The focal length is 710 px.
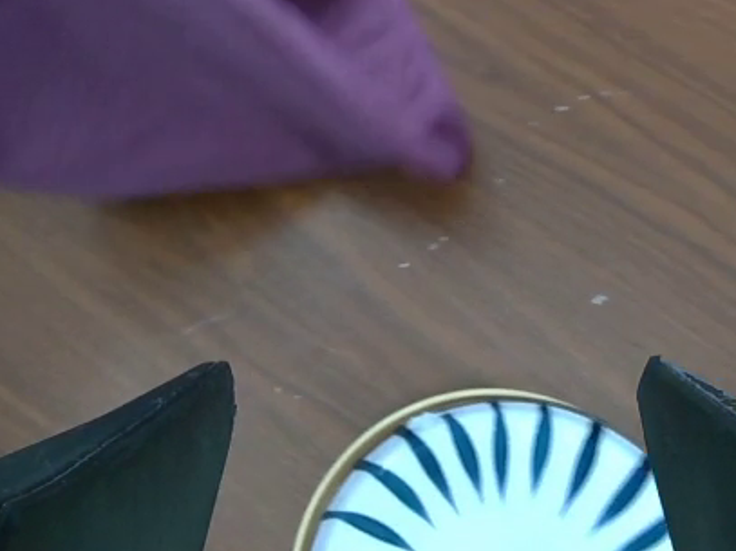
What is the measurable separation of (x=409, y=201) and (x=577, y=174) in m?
0.095

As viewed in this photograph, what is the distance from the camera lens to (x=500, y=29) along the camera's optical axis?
0.412m

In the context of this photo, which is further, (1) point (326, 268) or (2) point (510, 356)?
(1) point (326, 268)

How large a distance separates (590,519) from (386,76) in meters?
0.254

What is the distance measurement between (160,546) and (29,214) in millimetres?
382

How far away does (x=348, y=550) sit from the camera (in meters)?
0.355

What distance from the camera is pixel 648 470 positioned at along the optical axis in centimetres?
32.4

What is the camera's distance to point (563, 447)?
33.8 cm

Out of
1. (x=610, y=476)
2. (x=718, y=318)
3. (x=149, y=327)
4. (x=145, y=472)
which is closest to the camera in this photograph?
(x=145, y=472)

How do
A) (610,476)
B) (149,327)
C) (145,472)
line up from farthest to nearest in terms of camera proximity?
(149,327) > (610,476) > (145,472)

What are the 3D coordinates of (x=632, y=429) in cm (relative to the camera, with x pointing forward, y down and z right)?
(36.0, 8.1, 13.9)

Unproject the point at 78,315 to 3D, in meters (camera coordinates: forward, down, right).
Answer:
(0.430, 0.023, -0.167)

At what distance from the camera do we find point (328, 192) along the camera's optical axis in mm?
414

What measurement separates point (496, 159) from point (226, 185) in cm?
15.4

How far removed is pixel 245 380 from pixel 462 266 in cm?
13.6

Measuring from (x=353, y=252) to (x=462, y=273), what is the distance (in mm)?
63

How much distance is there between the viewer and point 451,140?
386 millimetres

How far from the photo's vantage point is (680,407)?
0.121 m

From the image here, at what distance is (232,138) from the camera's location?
389 millimetres

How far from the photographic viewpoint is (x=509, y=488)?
34.4cm

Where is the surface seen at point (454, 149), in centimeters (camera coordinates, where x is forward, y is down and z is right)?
(38.7, -6.9, 4.8)

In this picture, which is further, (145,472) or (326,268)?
(326,268)

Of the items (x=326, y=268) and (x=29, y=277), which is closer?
(x=326, y=268)
